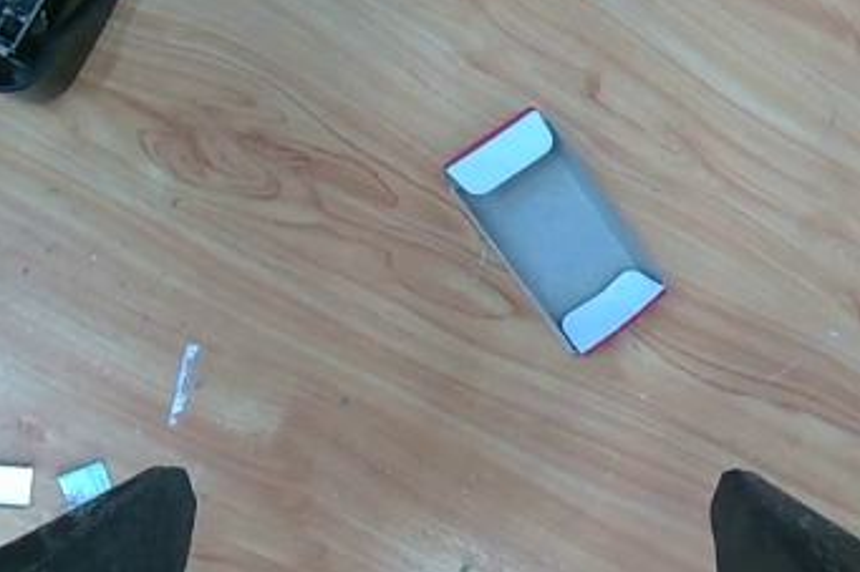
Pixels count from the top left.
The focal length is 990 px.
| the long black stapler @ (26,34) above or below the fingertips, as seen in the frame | Above. |
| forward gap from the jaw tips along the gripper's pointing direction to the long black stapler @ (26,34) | 170mm. |
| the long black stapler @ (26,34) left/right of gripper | Left. |
